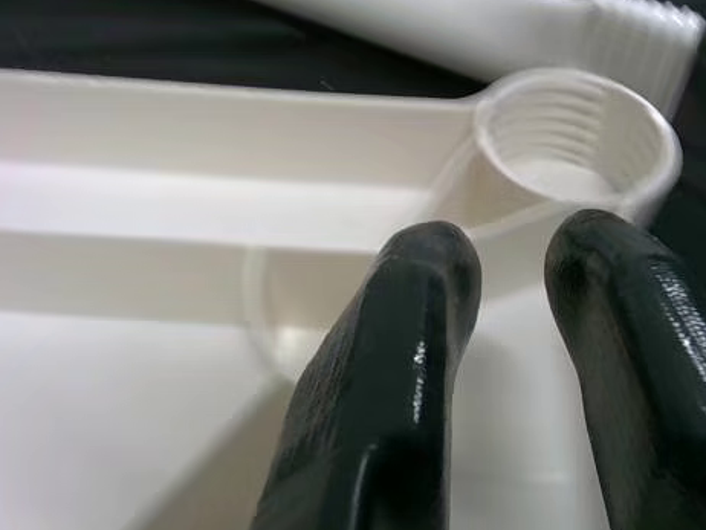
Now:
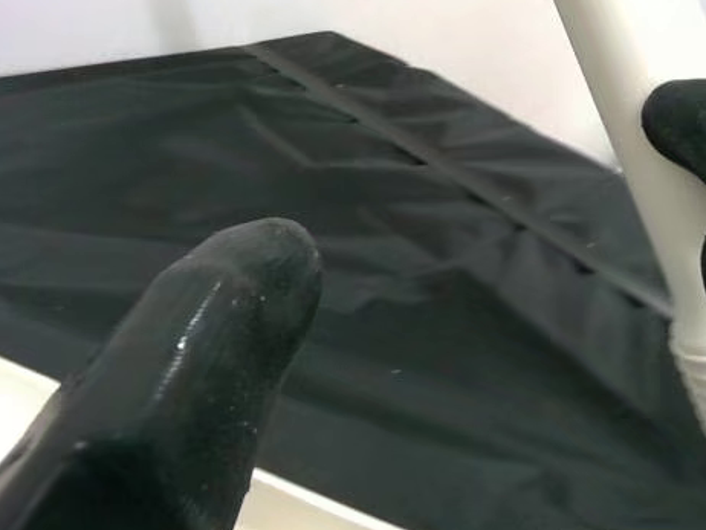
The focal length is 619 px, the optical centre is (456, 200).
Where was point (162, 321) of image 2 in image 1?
on the gripper
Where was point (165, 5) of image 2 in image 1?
out of view
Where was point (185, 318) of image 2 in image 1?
on the gripper
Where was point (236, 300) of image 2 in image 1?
on the gripper
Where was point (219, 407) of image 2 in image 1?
on the gripper
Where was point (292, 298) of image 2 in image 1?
on the gripper
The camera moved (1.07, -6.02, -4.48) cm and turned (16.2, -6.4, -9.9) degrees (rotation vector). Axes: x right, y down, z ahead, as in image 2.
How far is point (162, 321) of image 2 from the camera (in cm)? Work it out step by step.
In image 1: it moves with the camera, so can't triangulate
Depth by eye: about 6.5 cm
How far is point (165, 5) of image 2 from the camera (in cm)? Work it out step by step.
In image 1: out of view, so can't triangulate
Depth by eye: about 49.4 cm
